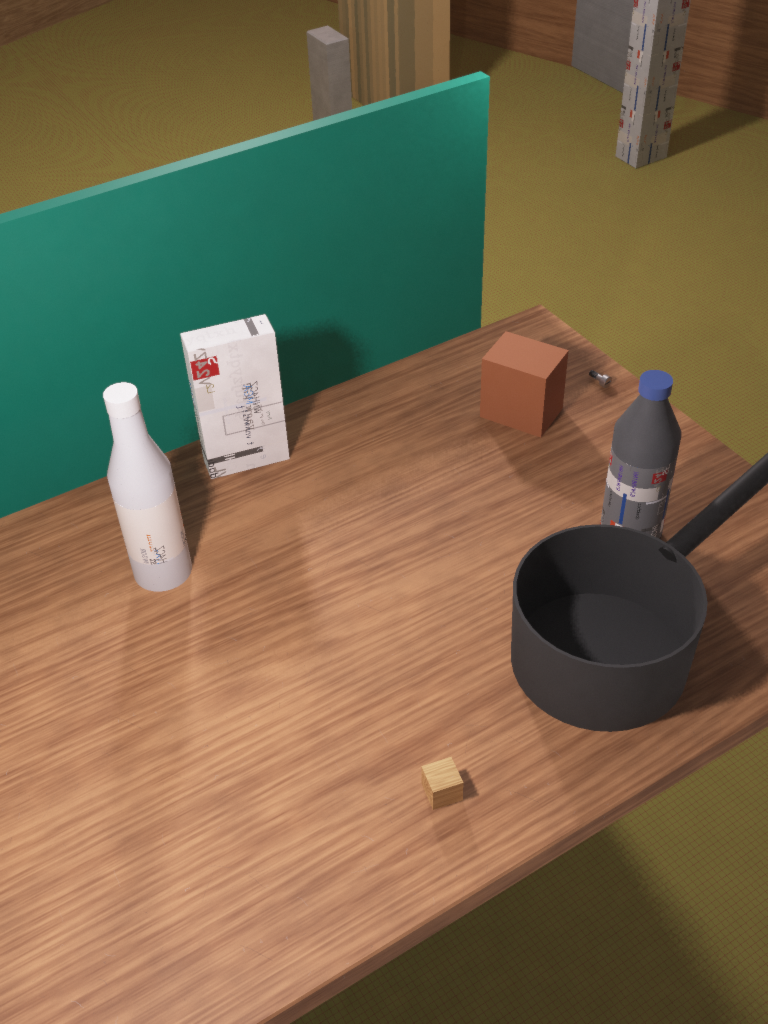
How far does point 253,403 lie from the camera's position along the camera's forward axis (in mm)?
1219

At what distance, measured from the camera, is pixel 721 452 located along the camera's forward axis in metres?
1.276

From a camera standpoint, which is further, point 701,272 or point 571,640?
point 701,272

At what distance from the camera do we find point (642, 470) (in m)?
1.081

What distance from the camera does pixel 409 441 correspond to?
51.42 inches

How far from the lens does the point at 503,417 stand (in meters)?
1.315

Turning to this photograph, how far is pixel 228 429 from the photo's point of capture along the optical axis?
1.231 meters

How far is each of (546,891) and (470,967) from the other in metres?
0.172

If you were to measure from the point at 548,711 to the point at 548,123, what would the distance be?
3.029m

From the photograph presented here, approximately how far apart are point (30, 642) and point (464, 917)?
3.044 ft

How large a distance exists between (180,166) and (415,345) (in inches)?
18.70

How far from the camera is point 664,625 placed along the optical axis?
1.093 meters

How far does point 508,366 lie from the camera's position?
1.264 m

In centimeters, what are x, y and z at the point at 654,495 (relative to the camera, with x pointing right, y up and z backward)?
(26.4, 1.6, -110.5)

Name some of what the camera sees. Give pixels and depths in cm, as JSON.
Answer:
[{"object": "box", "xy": [236, 395], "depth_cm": 120.4}]

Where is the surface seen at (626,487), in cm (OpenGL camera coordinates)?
(23.6, 2.4, -110.4)

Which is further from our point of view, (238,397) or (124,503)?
(238,397)

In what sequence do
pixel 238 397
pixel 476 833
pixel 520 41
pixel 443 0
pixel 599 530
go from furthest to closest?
pixel 520 41
pixel 443 0
pixel 238 397
pixel 599 530
pixel 476 833
